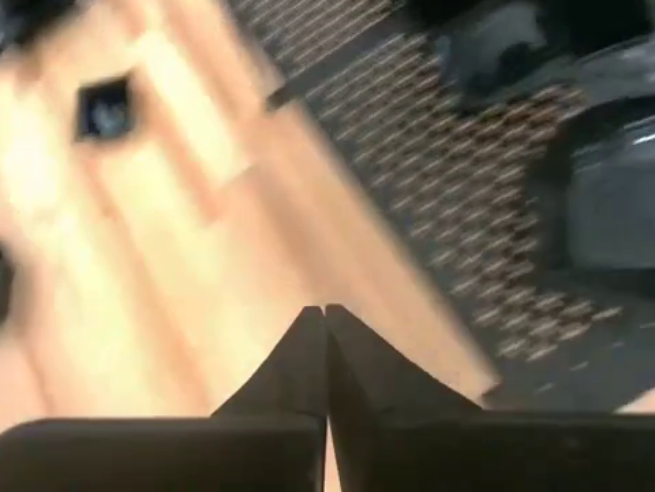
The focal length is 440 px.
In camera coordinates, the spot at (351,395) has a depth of 0.077 m.
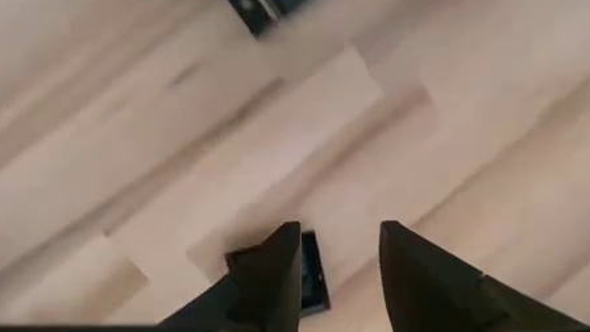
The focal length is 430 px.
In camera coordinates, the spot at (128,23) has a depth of 0.252 m.
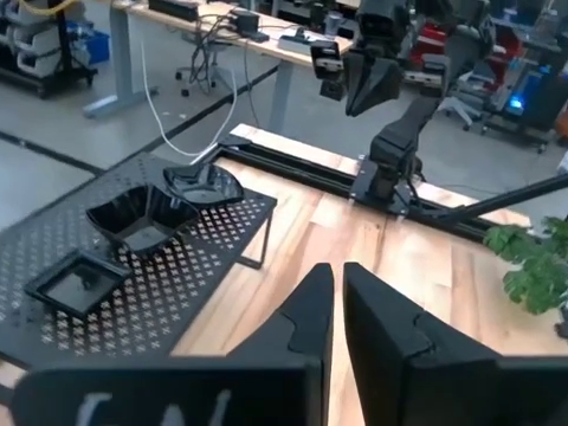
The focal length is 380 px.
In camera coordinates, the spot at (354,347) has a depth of 0.089 m.
